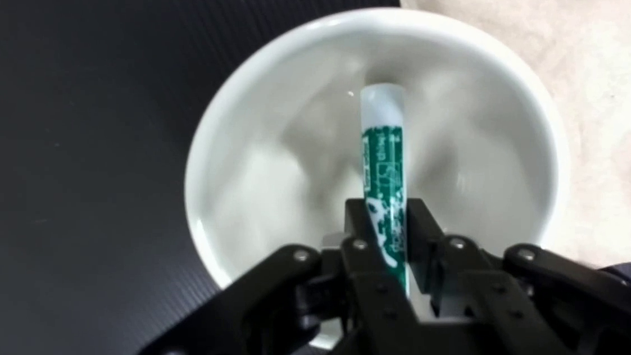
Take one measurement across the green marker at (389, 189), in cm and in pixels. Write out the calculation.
True span ≈ 1.6 cm
Edges: (363, 190), (405, 189)
Span in the image = √((405 − 363)² + (190 − 189)²) = 42 px
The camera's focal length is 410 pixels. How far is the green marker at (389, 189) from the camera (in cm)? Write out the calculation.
Depth = focal length × true span ÷ span in the image = 410 × 1.6 ÷ 42 = 15.6 cm
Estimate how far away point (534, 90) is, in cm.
12.9
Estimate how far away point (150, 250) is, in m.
0.217
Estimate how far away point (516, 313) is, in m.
0.089
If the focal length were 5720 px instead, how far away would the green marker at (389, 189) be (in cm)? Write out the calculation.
Depth = focal length × true span ÷ span in the image = 5720 × 1.6 ÷ 42 = 217.9 cm
